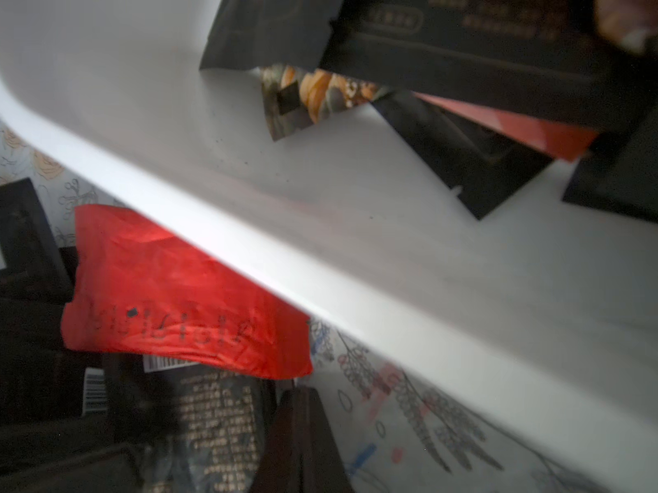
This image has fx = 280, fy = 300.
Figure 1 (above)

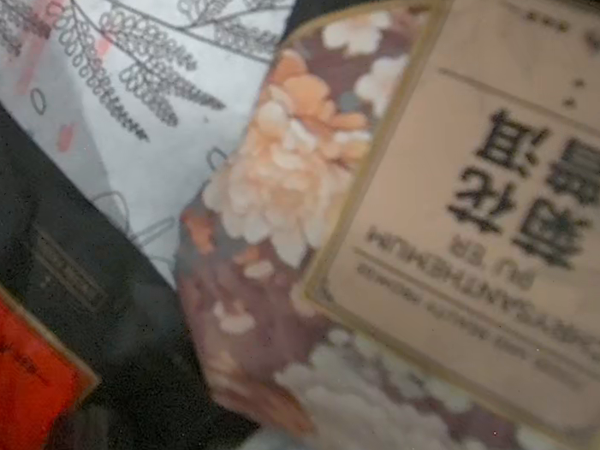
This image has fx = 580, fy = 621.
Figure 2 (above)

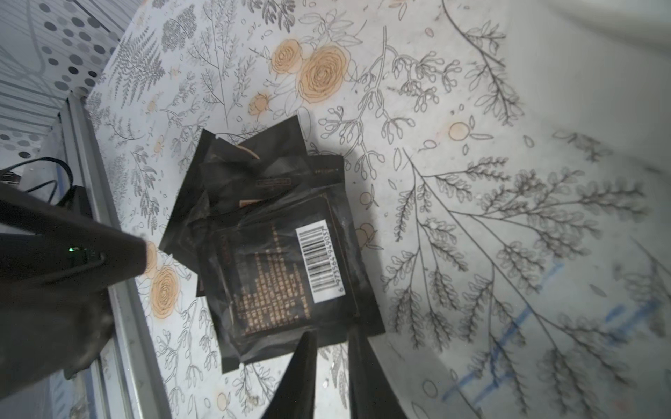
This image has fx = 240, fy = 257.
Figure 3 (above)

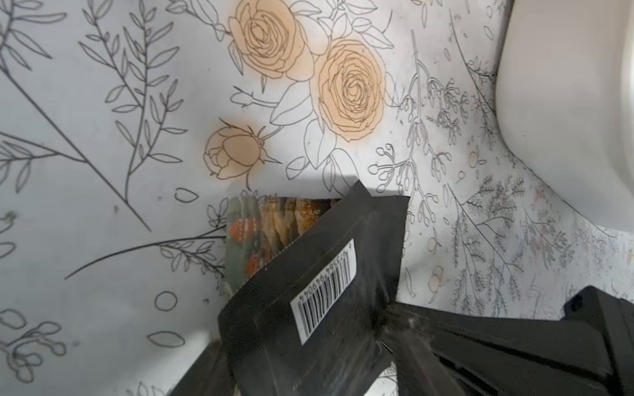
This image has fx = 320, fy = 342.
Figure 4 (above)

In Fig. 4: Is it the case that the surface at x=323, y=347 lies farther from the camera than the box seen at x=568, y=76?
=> No.
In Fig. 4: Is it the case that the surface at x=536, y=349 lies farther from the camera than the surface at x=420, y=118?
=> No.
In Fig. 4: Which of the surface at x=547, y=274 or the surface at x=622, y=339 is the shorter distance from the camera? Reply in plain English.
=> The nearer one is the surface at x=622, y=339.
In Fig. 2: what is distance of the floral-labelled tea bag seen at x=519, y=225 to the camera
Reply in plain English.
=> It's roughly 89 millimetres from the lens.
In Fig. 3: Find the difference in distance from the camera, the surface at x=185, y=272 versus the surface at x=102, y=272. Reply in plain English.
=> The surface at x=185, y=272 is farther by 82 millimetres.
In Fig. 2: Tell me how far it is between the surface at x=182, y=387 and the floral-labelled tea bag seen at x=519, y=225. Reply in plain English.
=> Estimated: 52 millimetres.
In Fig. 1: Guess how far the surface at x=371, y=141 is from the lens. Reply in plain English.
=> About 94 millimetres from the camera.
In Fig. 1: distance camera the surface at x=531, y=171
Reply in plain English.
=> About 80 millimetres from the camera.
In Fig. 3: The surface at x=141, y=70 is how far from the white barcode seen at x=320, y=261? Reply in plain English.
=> ~337 millimetres
